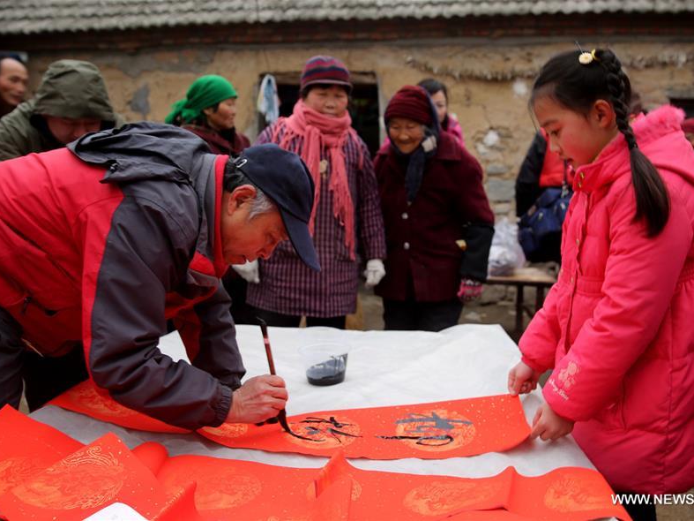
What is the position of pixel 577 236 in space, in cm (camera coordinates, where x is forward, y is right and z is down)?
(156, 56, -6)

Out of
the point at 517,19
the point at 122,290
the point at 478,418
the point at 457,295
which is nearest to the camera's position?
the point at 122,290

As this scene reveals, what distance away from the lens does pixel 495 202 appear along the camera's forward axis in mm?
6497

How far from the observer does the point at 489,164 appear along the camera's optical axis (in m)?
6.41

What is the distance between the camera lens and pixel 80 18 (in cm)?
654

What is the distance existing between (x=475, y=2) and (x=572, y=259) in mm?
5180

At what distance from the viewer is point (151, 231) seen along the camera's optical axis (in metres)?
1.35

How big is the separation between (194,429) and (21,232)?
23.7 inches

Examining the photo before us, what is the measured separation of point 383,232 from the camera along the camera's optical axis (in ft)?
9.99

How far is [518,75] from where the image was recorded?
6203 millimetres

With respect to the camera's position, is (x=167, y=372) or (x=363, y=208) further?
(x=363, y=208)

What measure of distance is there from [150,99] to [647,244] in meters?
6.16

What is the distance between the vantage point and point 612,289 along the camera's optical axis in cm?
136

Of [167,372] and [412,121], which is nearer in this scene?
[167,372]

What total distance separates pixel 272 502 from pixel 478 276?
1915 millimetres

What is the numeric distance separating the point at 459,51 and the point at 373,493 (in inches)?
222

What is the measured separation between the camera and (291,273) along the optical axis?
9.30 feet

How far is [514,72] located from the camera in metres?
6.19

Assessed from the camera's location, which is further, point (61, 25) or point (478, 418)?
point (61, 25)

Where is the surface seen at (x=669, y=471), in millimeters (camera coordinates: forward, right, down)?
(1411, 708, 463)

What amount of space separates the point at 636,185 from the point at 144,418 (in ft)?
4.22

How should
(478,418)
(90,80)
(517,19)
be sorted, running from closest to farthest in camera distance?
1. (478,418)
2. (90,80)
3. (517,19)

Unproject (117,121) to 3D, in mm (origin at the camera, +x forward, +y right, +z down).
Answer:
(2943, -1045, -633)
